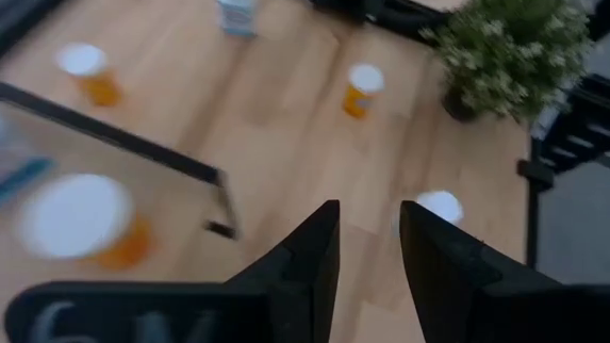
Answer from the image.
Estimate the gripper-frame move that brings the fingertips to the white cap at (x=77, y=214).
Left 5.9 inches, down 1.3 inches, forward 2.4 inches

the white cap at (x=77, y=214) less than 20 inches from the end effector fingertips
Yep

